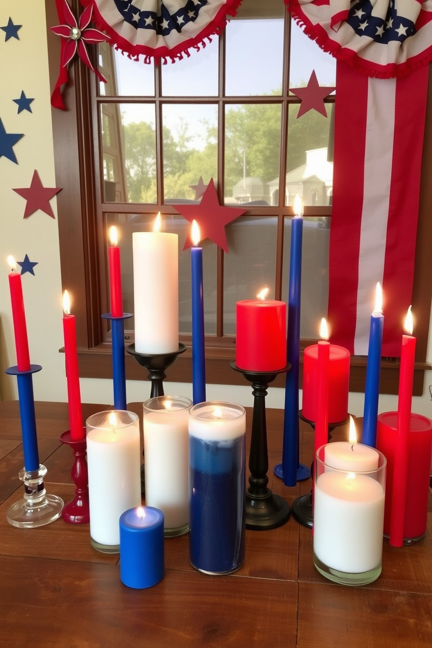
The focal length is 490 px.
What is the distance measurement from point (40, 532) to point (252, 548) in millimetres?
290

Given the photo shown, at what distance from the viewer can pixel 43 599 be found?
548 mm

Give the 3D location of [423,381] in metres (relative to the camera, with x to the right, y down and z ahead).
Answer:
(0.78, 0.22, 1.86)

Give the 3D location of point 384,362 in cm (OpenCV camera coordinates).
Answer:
(64, 15, 187)

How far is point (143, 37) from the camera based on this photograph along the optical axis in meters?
1.68

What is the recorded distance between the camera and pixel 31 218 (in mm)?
1949

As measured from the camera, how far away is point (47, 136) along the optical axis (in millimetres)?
1868

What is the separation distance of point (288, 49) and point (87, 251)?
105cm

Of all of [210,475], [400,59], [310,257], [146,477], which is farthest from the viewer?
[310,257]

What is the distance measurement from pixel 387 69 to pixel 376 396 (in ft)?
4.61

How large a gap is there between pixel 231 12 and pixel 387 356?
1.32 m

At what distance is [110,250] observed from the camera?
0.73 m

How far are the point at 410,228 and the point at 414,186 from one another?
0.15 m

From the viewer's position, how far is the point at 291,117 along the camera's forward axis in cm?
182

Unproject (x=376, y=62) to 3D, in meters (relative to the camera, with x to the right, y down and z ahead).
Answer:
(0.53, -0.87, 1.62)

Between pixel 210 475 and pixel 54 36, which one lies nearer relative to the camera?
pixel 210 475

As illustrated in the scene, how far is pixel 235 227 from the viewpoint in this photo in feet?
6.31

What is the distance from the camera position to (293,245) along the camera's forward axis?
28.6 inches

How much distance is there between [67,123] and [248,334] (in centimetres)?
152

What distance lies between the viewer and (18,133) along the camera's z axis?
1.88m

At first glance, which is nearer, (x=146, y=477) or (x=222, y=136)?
(x=146, y=477)

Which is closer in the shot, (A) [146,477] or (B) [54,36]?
(A) [146,477]

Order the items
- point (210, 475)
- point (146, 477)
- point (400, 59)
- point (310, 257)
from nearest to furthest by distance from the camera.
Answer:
point (210, 475) < point (146, 477) < point (400, 59) < point (310, 257)
